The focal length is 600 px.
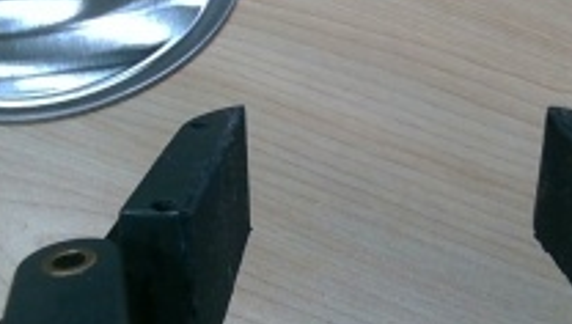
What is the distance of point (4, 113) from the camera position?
0.216 m

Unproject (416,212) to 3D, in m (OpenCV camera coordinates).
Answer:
(0.041, 0.016, 0.187)

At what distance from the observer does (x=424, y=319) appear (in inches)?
6.65

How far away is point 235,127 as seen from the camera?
0.098 metres

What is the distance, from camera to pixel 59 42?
22.8 centimetres

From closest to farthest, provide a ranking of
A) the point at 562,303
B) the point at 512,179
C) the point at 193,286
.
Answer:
the point at 193,286
the point at 562,303
the point at 512,179

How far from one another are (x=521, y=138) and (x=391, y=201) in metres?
0.052

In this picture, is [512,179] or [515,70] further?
[515,70]

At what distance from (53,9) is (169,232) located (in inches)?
7.46

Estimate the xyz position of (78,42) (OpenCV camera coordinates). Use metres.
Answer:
(-0.077, -0.045, 0.228)

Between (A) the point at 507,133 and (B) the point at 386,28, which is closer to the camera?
(A) the point at 507,133

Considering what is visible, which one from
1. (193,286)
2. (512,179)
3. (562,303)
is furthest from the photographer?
(512,179)

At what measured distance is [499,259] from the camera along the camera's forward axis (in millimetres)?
177

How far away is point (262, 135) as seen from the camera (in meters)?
0.206

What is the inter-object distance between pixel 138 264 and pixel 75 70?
166 millimetres

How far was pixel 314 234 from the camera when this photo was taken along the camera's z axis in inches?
7.30

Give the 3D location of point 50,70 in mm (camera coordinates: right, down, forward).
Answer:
(-85, -34, 223)

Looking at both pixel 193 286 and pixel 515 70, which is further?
pixel 515 70

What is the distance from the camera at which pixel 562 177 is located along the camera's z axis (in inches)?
3.63

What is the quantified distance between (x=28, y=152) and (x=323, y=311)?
113 millimetres

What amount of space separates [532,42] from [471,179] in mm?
70

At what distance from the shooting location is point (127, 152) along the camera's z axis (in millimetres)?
206
